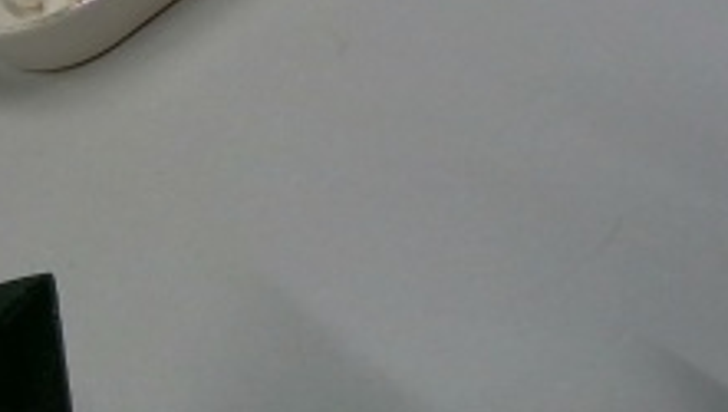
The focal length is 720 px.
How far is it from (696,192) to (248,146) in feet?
0.290

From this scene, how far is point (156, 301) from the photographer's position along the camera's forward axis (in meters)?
0.133

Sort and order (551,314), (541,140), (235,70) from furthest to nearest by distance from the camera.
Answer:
(235,70), (541,140), (551,314)

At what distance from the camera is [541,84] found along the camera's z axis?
151 mm

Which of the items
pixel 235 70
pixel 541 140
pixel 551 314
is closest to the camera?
pixel 551 314

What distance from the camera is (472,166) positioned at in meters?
0.140

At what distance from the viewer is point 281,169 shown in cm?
14.9

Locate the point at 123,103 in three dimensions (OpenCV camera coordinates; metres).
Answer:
(-0.058, -0.024, 0.171)

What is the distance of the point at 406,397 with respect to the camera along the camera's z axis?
113 millimetres

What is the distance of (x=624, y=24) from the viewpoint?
157 millimetres

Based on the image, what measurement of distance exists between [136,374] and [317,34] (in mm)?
91

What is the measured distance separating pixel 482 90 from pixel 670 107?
0.120ft

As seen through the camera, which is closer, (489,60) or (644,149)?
(644,149)

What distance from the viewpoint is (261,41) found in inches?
6.94

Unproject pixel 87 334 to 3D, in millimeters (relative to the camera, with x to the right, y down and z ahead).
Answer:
(-52, 24, 132)

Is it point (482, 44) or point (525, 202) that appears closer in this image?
point (525, 202)

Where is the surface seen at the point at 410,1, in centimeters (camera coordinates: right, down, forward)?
(1.1, -4.9, 17.5)

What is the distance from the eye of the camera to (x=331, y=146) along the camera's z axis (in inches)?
5.92

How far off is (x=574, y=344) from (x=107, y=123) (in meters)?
0.116

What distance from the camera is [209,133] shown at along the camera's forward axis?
159mm

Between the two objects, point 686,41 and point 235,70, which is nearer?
point 686,41

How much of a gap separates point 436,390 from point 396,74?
7.5 centimetres

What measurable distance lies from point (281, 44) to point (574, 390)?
0.107 m
